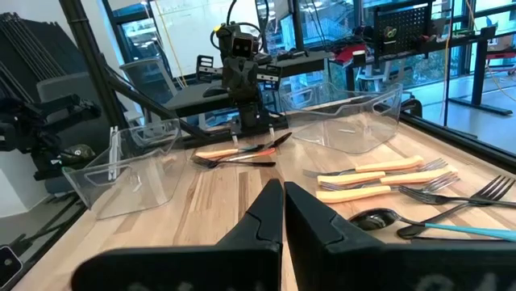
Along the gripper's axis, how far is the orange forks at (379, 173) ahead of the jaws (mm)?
292 millimetres

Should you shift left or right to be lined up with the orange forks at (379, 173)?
Right

